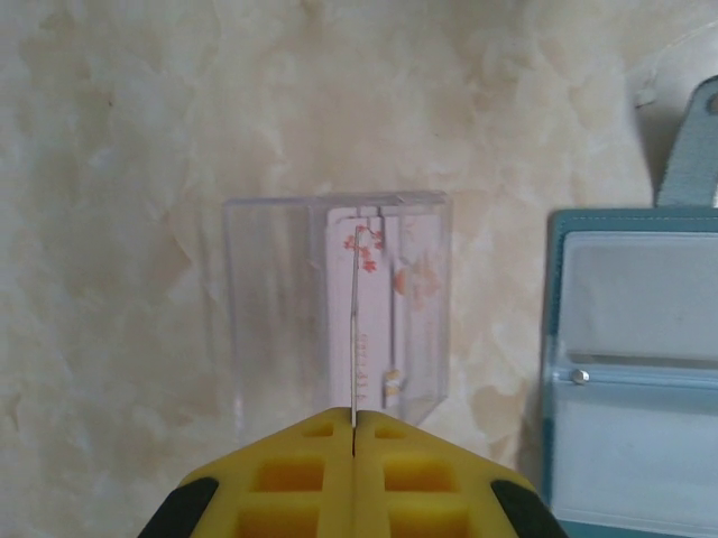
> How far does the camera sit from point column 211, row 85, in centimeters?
Roughly 22.4cm.
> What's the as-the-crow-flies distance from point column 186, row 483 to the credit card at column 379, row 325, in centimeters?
Roughly 13.5cm.
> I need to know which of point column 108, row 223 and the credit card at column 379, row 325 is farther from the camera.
Point column 108, row 223.
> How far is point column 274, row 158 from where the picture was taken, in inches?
Roughly 8.8in.
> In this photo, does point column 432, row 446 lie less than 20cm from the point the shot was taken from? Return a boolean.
True
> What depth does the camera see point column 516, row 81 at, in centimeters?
Roughly 19.3cm.
